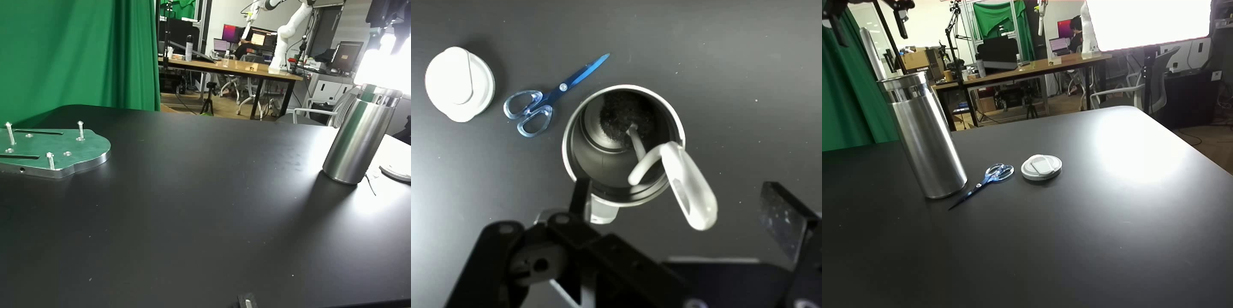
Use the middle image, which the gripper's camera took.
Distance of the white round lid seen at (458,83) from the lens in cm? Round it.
Looks like 41 cm.
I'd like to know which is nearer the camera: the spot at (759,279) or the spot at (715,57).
The spot at (759,279) is closest.
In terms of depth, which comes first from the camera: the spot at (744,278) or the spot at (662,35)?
I'd say the spot at (744,278).
